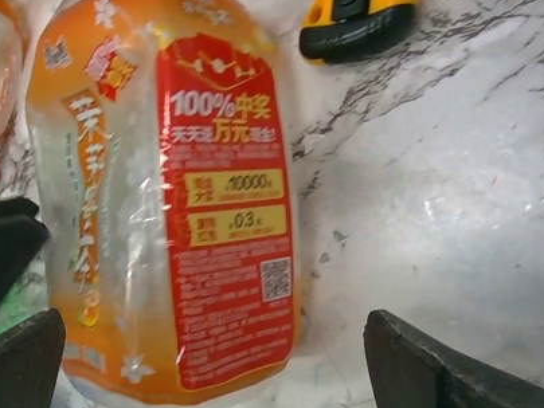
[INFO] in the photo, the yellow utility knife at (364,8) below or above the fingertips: above
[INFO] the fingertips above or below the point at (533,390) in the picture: above
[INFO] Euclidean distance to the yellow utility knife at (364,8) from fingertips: 10.7 centimeters
